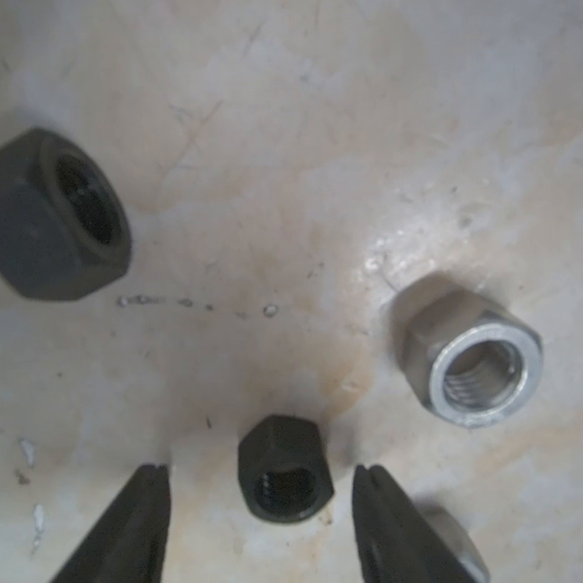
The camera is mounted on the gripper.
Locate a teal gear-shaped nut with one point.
not visible
Find a small black nut. Give the pixel, then the depth in cm.
[285, 468], 9cm
